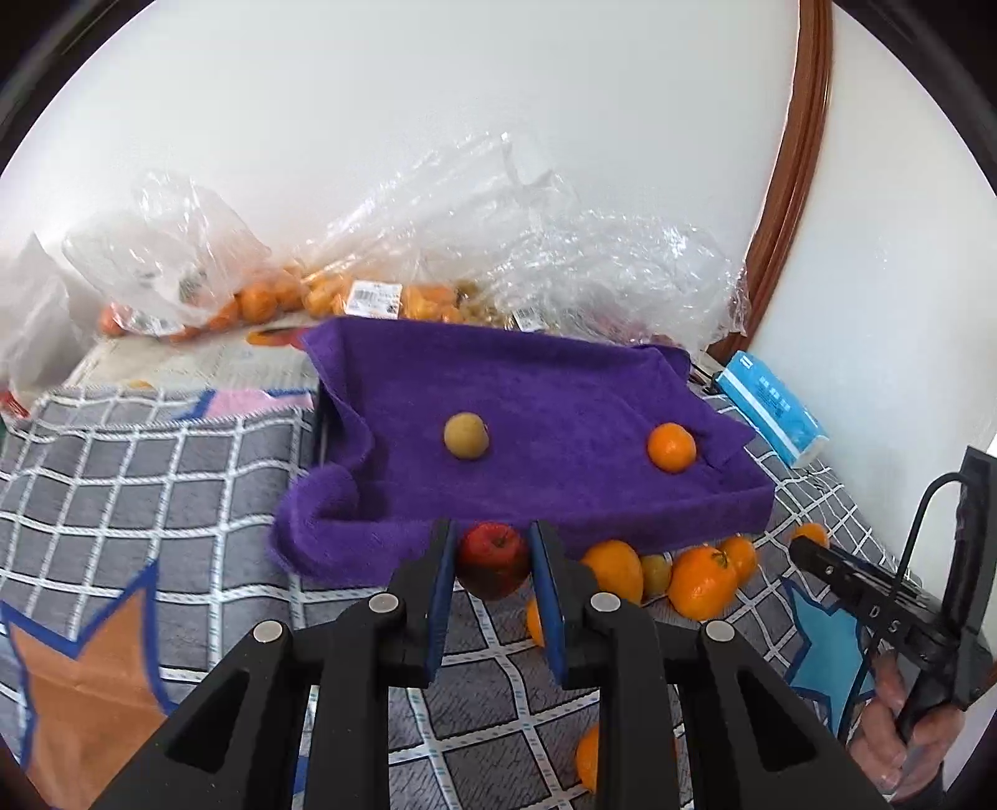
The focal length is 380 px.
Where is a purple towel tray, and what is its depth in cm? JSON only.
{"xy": [561, 387], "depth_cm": 33.9}
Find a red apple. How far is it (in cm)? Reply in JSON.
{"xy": [493, 558], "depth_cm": 10.4}
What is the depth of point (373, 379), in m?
0.273
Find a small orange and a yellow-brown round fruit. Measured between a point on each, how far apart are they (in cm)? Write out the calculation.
Small orange: pixel (672, 446), depth ≈ 26.9 cm
Yellow-brown round fruit: pixel (467, 437), depth ≈ 22.5 cm
Gap in the image plane ≈ 15.2 cm
Depth gap = 26.9 - 22.5 = 4.4 cm
Straight-line distance = √(gap in the image plane² + depth gap²) = √(15.2² + 4.4²) = 15.8 cm
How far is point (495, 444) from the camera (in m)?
0.254
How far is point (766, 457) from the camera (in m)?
0.333
